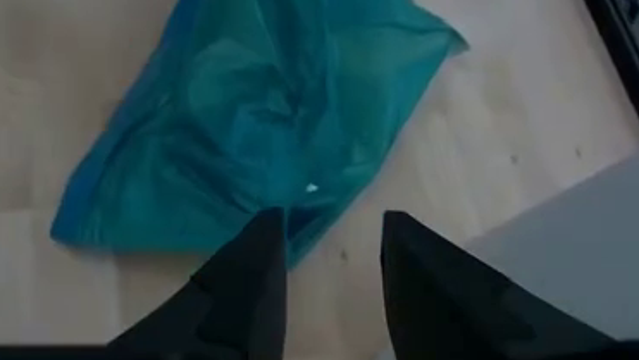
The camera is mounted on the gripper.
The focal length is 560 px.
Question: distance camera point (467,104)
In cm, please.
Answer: 48.5 cm

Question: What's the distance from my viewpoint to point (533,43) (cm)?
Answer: 54.2 cm

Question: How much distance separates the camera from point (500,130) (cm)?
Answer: 48.7 cm

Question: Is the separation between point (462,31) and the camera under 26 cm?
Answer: nope

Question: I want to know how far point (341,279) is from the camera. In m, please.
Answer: 0.391 m

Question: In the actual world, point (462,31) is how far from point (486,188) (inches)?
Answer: 6.1 in

